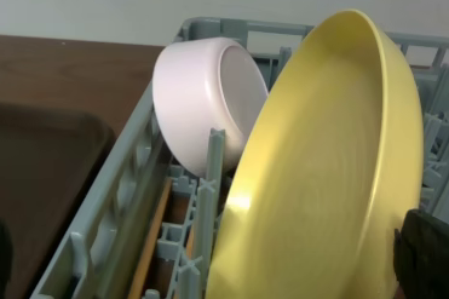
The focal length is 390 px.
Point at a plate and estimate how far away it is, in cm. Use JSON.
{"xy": [326, 185], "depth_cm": 20.6}
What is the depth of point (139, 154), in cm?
27.7
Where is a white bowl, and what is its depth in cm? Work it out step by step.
Pixel: (209, 91)
Edges: (195, 40), (229, 169)
Apparent size = sqrt((229 - 195)**2 + (169 - 40)**2) = 133 px
Real size ~ 10.4 cm
Depth = focal length * real size / apparent size = 390 * 10.4 / 133 = 30.5 cm
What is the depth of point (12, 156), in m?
0.375
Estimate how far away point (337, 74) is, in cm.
21.6
